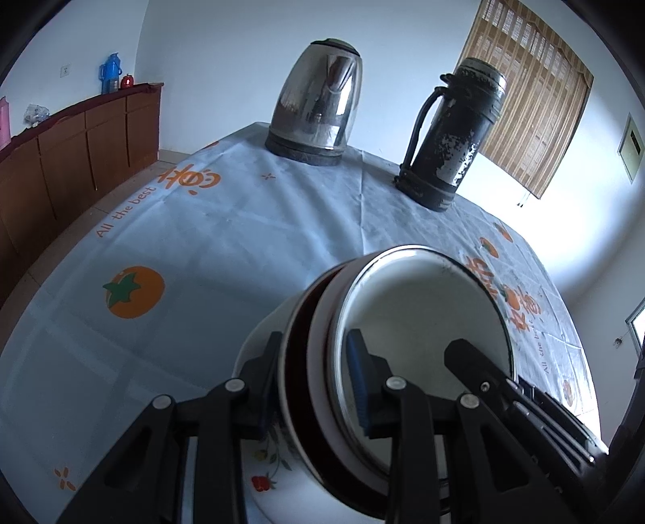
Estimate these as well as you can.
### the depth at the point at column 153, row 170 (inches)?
67.4 inches

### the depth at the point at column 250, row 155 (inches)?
15.0 inches

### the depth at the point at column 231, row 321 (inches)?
6.9 inches

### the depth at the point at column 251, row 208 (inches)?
10.8 inches

